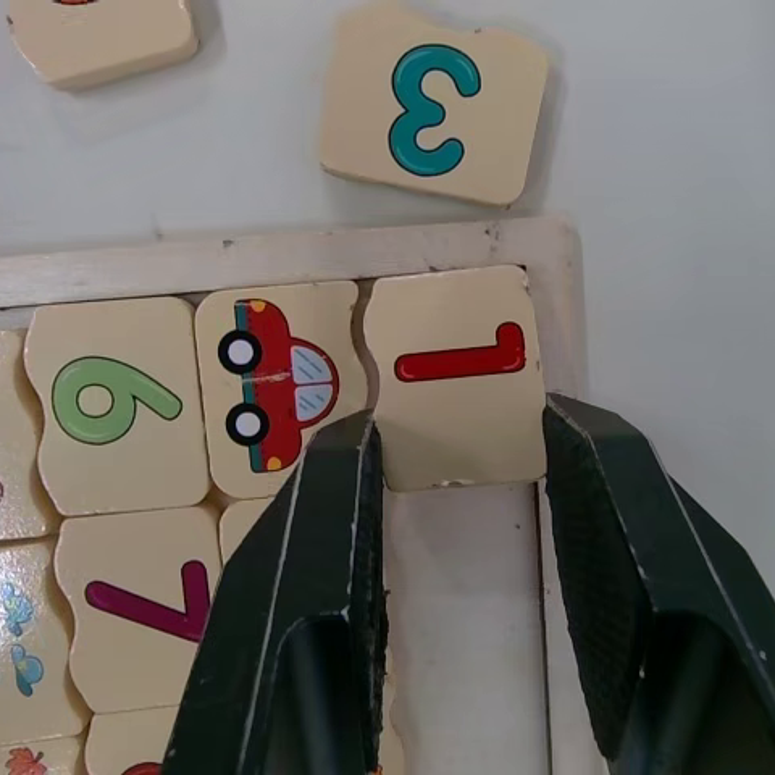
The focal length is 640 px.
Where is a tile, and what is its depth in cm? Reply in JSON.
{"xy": [112, 364], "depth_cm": 10.3}
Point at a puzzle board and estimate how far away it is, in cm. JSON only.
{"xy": [464, 661], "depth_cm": 11.4}
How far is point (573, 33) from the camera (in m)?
0.103
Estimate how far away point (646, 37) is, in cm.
10.4
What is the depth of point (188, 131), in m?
0.103
